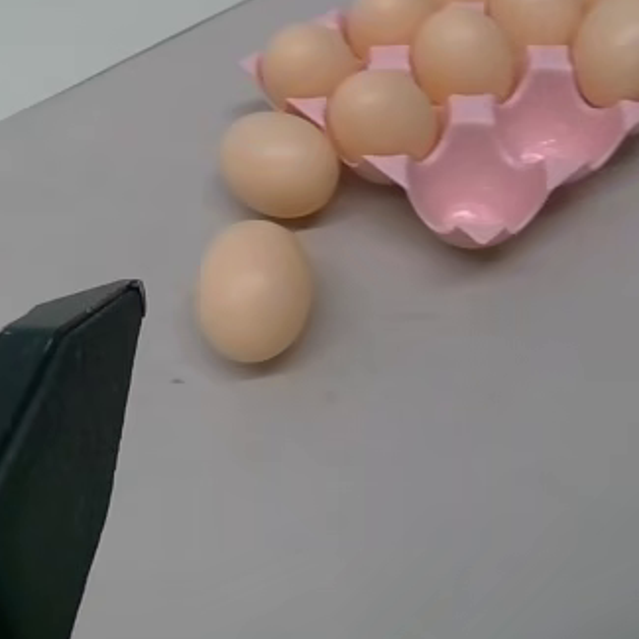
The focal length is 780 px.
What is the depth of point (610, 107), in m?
0.30
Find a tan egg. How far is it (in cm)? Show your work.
Location: (459, 54)
Edge pixels: (411, 57), (511, 50)
Apparent span = sqrt((511 - 411)**2 + (57 - 50)**2) = 100 px
Actual span ~ 3.9 cm
Distance = focal length * actual span / apparent span = 780 * 3.9 / 100 = 30.4 cm
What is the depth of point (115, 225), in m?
0.30
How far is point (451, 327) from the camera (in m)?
0.26
